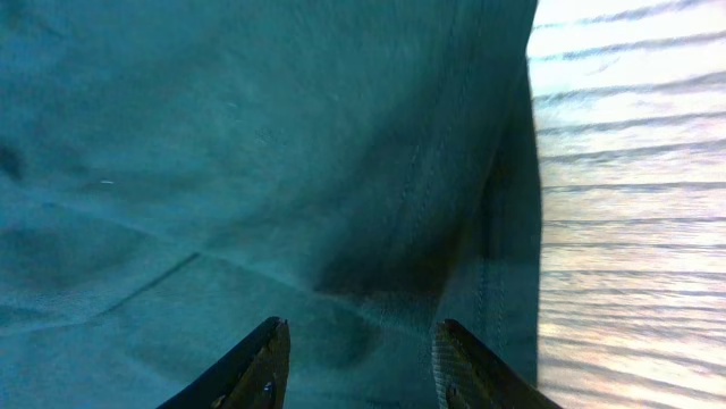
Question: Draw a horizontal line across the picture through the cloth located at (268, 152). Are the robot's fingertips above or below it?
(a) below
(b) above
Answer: a

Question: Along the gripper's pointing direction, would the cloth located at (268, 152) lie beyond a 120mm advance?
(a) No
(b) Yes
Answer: a

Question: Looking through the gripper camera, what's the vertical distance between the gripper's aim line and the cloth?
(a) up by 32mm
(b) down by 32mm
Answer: a

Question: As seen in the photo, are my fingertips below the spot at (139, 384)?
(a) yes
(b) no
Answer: b

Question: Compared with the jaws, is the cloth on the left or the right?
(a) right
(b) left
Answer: b

